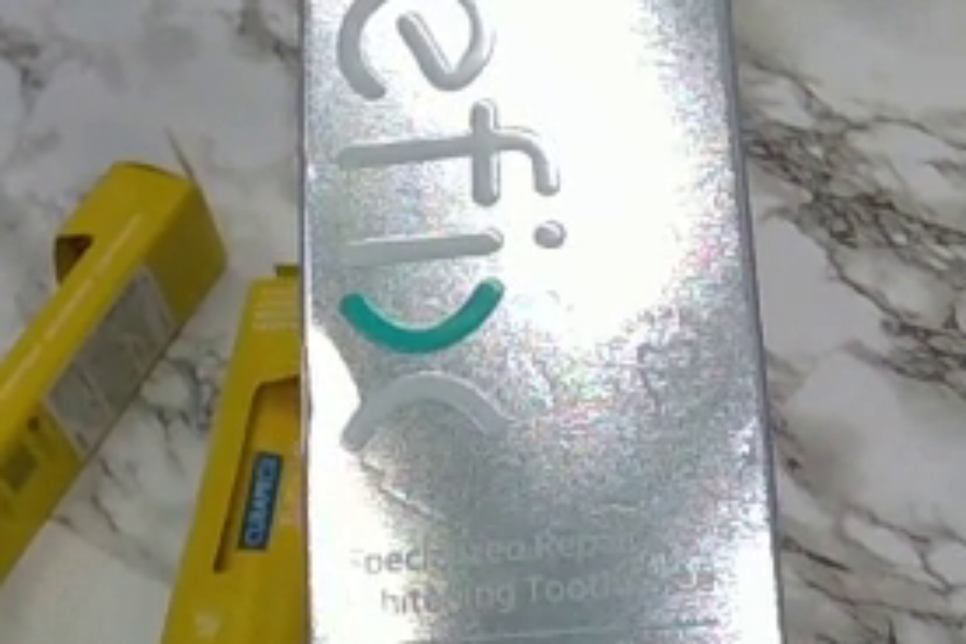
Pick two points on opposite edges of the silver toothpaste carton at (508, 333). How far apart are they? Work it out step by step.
True span ≈ 4.2 cm
Edges: (308, 336), (756, 330)
Span in the image = √((756 − 308)² + (336 − 330)²) = 448 px
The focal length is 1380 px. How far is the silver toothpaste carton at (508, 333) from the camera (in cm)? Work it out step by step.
Depth = focal length × true span ÷ span in the image = 1380 × 4.2 ÷ 448 = 12.9 cm
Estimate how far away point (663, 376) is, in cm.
12.8
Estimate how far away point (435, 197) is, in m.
0.133
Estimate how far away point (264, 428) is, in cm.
37.7
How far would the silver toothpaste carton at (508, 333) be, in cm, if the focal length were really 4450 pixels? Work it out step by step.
Depth = focal length × true span ÷ span in the image = 4450 × 4.2 ÷ 448 = 41.7 cm
